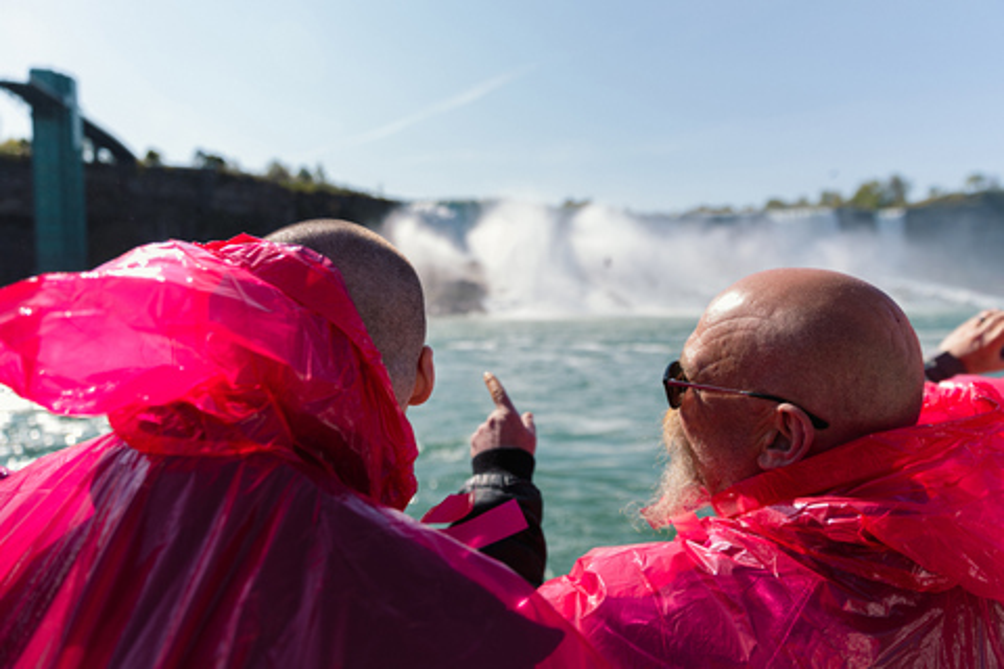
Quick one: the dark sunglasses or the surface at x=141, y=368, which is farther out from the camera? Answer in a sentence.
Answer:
Between the surface at x=141, y=368 and the dark sunglasses, the more distant from the lens is the dark sunglasses.
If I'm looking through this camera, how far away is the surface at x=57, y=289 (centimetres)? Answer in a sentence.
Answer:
The surface at x=57, y=289 is at a depth of 56.4 centimeters.
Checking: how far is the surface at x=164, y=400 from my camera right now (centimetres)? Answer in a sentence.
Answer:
The surface at x=164, y=400 appears at a camera distance of 58.7 centimeters.
